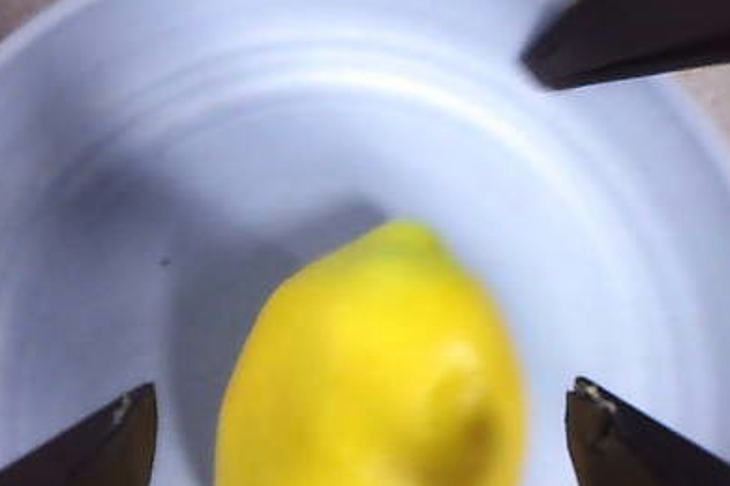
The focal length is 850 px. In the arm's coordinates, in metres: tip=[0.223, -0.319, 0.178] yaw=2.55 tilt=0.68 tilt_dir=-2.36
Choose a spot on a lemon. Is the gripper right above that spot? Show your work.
Lemon: pixel (372, 473)
Where the gripper would land: (291, 463)
Offset right in the image ≈ -0.002 m
Offset up in the image ≈ -0.011 m
Image right, in the arm's axes = (cos(yaw), sin(yaw)) = (cos(2.55), sin(2.55)) = (-0.830, 0.558)
Image up, in the arm's axes = (-sin(yaw), cos(yaw)) = (-0.558, -0.830)
Move = offset right * image right + offset up * image up = -0.002 * (-0.830, 0.558) + (-0.011) * (-0.558, -0.830) = (0.008, 0.008) m
New position = tip + move = (0.223, -0.319) + (0.008, 0.008) = (0.231, -0.311) m
Distance to move = sqrt(0.008^2 + 0.008^2) = 0.011 m
Lined up (within 0.02 m)? 0.011 < 0.02, so yes
